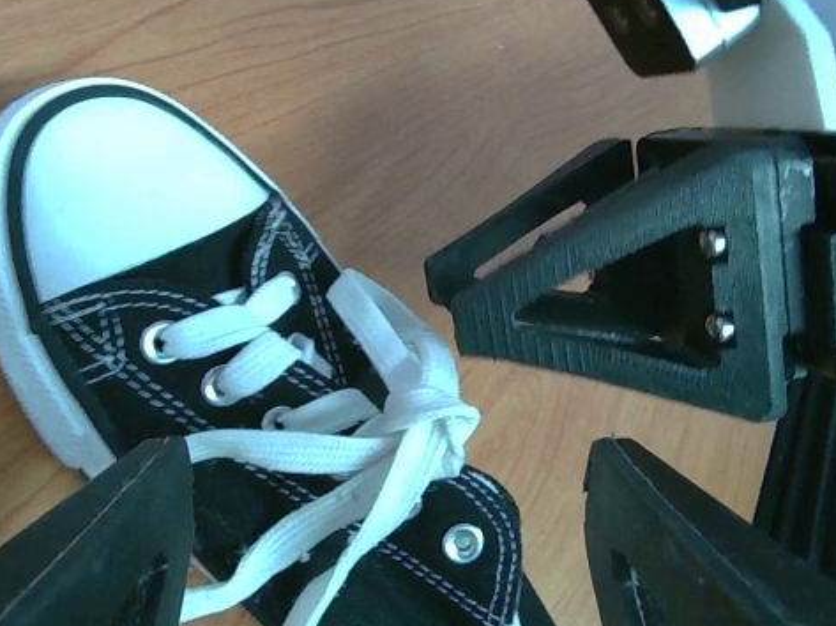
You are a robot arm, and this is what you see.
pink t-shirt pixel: pink t-shirt not found
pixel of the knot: <433, 416>
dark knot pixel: not in this picture
